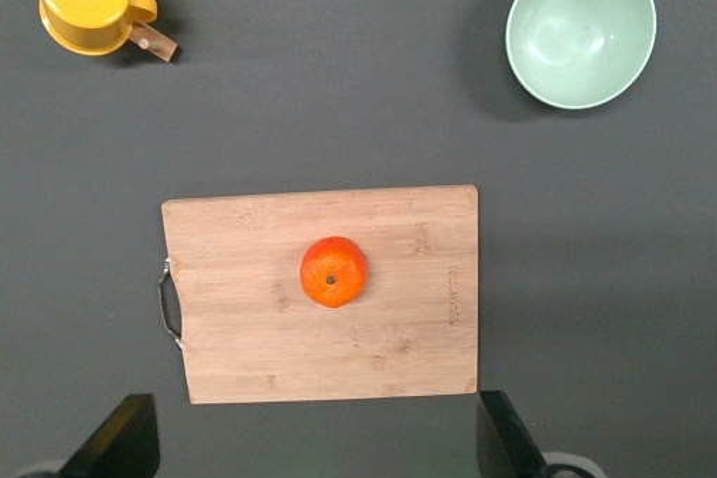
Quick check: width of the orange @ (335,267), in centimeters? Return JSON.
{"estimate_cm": 7}
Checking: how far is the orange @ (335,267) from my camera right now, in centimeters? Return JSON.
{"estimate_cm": 53}
